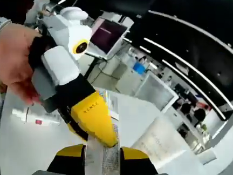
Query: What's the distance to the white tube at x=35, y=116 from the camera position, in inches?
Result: approx. 7.8 in
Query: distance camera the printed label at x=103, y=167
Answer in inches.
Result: approx. 3.1 in
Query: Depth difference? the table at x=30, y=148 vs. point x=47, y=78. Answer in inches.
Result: approx. 2.3 in
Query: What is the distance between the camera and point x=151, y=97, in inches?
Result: approx. 50.4 in
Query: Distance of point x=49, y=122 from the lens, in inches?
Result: approx. 8.7 in
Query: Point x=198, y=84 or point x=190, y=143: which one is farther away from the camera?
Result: point x=198, y=84
